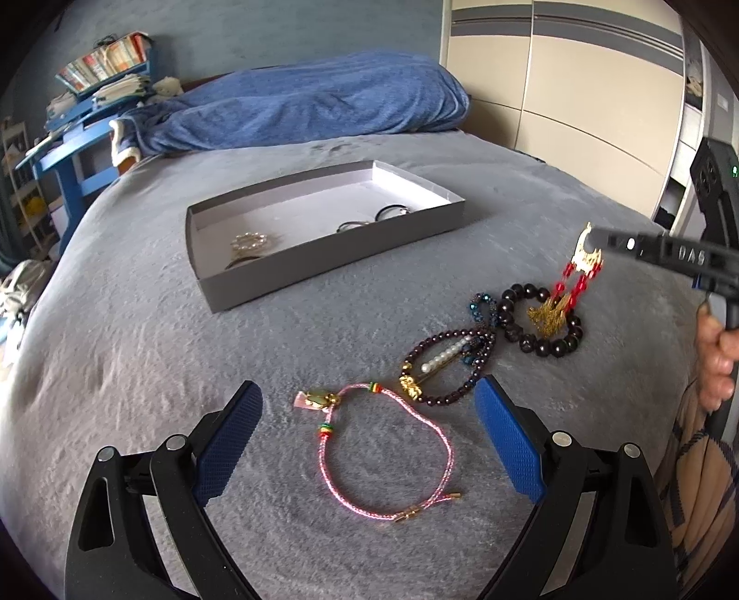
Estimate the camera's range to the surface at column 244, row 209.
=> 34.3 cm
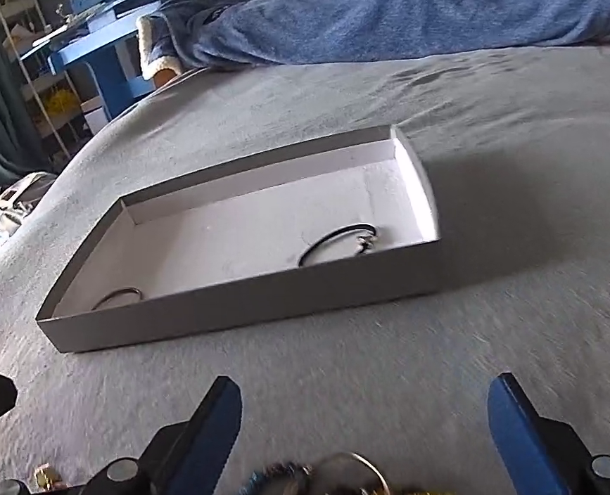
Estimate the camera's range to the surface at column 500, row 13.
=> 75.7 cm
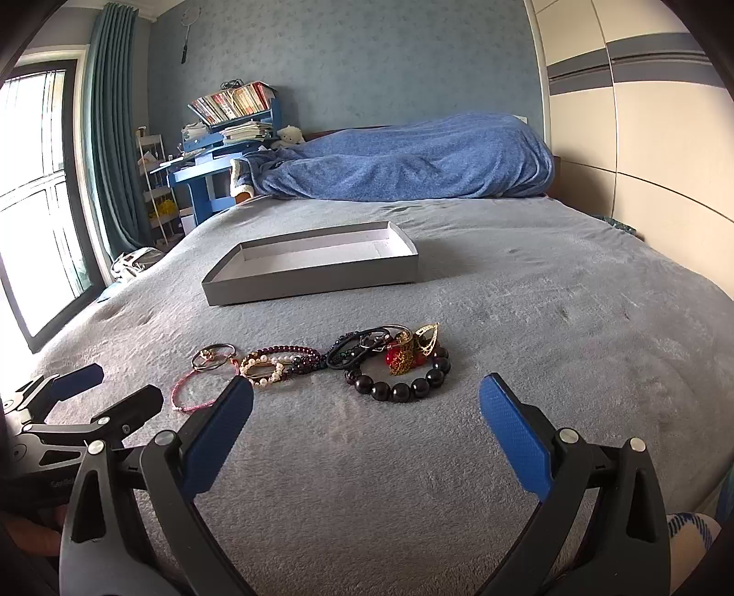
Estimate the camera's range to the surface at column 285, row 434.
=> 17.4 cm
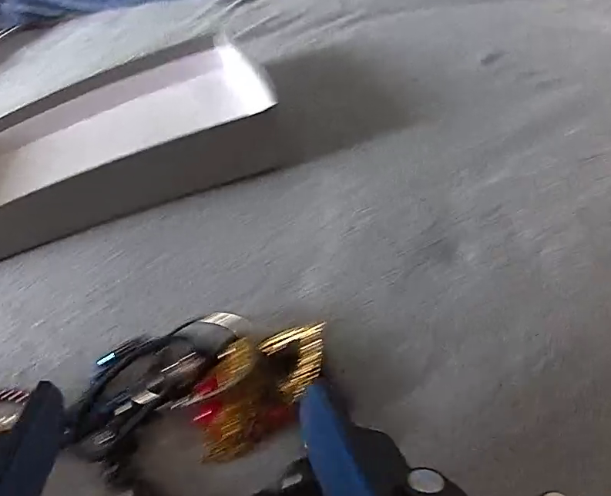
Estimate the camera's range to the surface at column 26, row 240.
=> 25.4 cm
